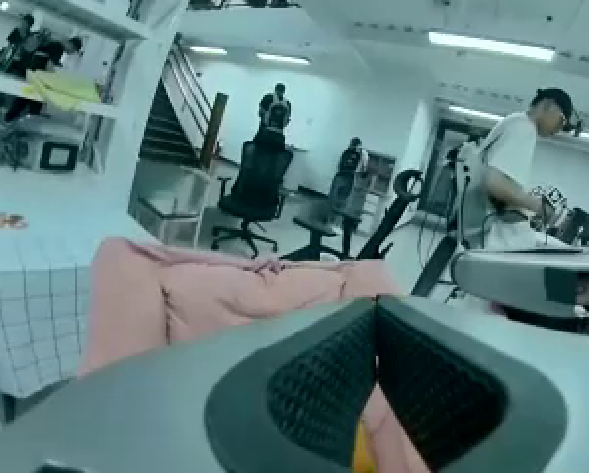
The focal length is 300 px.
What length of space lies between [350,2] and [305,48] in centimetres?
154.2

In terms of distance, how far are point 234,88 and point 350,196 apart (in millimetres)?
2682

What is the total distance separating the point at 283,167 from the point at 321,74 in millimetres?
2114

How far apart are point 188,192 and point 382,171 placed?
2.51 meters

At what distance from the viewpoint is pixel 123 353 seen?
424 millimetres

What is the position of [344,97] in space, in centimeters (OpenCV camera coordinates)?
(65.2, -191.9, 380.6)

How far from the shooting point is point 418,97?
3369 millimetres

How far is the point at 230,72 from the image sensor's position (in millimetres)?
4364

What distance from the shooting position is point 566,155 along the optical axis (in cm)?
292.7

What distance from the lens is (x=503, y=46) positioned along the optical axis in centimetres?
163.2

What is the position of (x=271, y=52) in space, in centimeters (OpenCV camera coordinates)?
(-46.3, -273.4, 401.8)

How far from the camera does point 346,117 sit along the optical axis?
3837 millimetres

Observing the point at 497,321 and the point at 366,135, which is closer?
the point at 497,321

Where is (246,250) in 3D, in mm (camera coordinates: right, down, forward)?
(-411, 121, 2639)

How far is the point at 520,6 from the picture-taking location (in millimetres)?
1408

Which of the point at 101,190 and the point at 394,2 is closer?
the point at 101,190

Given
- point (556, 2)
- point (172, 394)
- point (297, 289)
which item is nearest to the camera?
point (172, 394)

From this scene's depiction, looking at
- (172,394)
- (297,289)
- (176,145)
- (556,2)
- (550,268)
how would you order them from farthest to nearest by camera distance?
(176,145) → (556,2) → (297,289) → (550,268) → (172,394)

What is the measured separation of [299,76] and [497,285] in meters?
4.55

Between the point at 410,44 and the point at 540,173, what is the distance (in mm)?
2640

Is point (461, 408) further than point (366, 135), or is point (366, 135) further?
point (366, 135)

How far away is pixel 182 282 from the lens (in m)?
0.53

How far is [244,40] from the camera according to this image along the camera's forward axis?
4.08m
